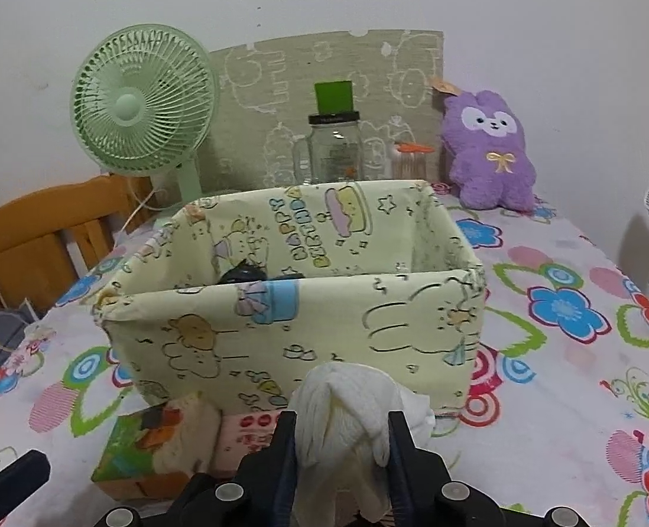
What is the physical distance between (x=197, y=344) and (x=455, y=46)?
24.15 inches

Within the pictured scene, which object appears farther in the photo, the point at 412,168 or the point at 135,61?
the point at 412,168

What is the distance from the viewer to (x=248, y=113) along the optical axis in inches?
23.92

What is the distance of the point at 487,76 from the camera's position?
53.3 centimetres

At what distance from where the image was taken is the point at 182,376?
17.9cm

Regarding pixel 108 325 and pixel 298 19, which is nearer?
pixel 108 325

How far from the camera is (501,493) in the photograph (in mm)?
141

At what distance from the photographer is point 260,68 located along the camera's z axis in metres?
0.567

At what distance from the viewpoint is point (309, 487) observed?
0.100 meters

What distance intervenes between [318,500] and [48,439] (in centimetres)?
24.0

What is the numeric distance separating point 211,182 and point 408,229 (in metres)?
0.493

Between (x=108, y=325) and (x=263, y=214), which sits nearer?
(x=108, y=325)

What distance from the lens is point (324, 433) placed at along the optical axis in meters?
0.102

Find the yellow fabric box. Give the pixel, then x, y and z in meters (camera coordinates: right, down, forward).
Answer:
[297,328], at (-0.012, 0.029, 0.159)

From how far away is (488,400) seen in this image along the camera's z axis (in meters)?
0.197

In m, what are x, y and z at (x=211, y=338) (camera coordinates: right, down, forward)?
(-0.054, 0.034, 0.165)

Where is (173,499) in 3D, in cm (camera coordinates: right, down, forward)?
(-7.8, 11.3, 14.2)

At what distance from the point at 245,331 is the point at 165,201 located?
0.612 metres
